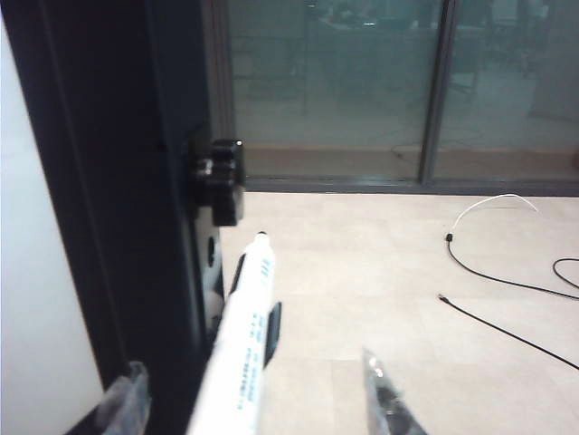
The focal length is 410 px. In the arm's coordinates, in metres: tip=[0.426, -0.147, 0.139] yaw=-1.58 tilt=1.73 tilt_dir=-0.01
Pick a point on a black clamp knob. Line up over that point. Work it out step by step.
Black clamp knob: pixel (222, 177)
Going straight down, the gripper lands at: (256, 390)
Gap right in the image ≈ -0.009 m
Gap up in the image ≈ 0.016 m
Image right, in the arm's axes = (cos(yaw), sin(yaw)) = (cos(-1.58), sin(-1.58)) = (-0.009, -1.000)
Image up, in the arm's axes = (-sin(yaw), cos(yaw)) = (1.000, -0.009)
Move = gap right × image right + gap up × image up = -0.009 × (-0.009, -1.000) + 0.016 × (1.000, -0.009) = (0.016, 0.009) m
Goal = tip + move = (0.426, -0.147) + (0.016, 0.009) = (0.442, -0.138) m
Distance to move = √(0.016² + 0.009²) = 0.018 m
Lined up before the move (within 0.02 m)? 0.018 < 0.02, so yes
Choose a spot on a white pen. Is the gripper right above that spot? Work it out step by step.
White pen: pixel (245, 336)
Going straight down, the gripper lands at: (256, 390)
Gap right in the image ≈ -0.005 m
Gap up in the image ≈ 0.018 m
Image right, in the arm's axes = (cos(yaw), sin(yaw)) = (cos(-1.58), sin(-1.58)) = (-0.009, -1.000)
Image up, in the arm's axes = (-sin(yaw), cos(yaw)) = (1.000, -0.009)
Move = gap right × image right + gap up × image up = -0.005 × (-0.009, -1.000) + 0.018 × (1.000, -0.009) = (0.018, 0.005) m
Goal = tip + move = (0.426, -0.147) + (0.018, 0.005) = (0.444, -0.142) m
Distance to move = √(0.018² + 0.005²) = 0.019 m
Lined up (within 0.02 m)? 0.019 < 0.02, so yes
